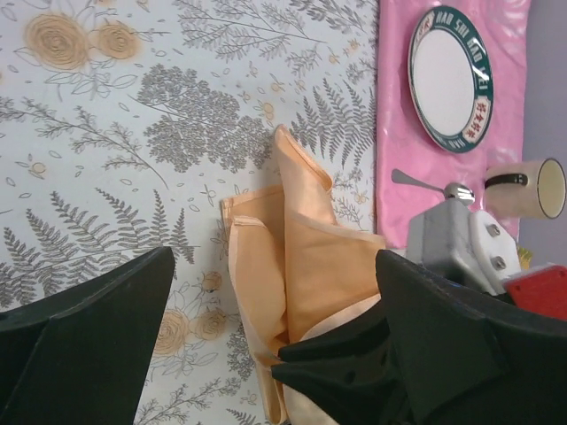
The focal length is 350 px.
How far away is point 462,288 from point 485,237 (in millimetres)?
49

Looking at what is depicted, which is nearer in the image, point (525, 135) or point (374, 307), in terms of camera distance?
point (374, 307)

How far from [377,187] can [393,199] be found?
0.099 ft

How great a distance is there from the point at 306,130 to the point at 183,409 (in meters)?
0.292

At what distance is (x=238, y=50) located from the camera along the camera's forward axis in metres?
0.327

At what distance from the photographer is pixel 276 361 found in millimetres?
308

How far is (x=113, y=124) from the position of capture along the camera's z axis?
270 mm

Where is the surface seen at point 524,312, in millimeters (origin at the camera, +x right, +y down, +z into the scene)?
(60, 23, 82)

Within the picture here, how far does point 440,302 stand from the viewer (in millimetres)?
92

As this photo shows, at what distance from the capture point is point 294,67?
36.2 cm

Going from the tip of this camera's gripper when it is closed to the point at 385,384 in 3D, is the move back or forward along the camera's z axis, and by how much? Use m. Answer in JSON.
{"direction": "forward", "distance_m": 0.024}

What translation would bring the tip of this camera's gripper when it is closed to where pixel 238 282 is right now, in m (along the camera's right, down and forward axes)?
(-0.031, 0.039, 0.149)

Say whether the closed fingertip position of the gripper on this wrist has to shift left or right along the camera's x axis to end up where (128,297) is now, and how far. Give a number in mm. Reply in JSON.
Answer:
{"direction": "left", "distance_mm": 45}

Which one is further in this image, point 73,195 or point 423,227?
point 73,195

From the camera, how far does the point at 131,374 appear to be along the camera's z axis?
0.361ft

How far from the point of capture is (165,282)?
142 millimetres

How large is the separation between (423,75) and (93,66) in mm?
396

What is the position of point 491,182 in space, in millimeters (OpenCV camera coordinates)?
(320, -49, 513)

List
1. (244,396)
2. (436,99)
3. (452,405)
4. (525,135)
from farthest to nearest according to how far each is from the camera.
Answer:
(525,135) → (436,99) → (244,396) → (452,405)

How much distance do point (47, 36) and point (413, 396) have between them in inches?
12.25

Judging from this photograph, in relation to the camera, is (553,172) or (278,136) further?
(553,172)

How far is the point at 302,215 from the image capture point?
1.027 ft

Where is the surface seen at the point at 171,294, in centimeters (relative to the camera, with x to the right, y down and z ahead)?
(-8.9, 6.7, 29.5)

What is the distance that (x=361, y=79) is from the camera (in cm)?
41.4

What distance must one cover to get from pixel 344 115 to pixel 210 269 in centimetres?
23.0

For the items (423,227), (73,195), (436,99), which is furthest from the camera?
(436,99)

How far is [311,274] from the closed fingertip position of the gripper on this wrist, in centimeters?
17.6
